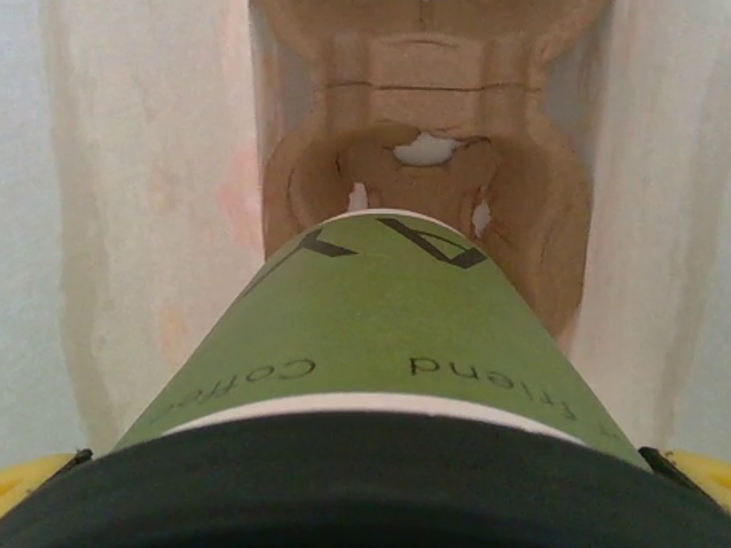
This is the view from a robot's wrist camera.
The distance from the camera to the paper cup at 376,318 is 3.7 inches.
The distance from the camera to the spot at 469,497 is 2.3 inches.
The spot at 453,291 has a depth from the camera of 4.5 inches.
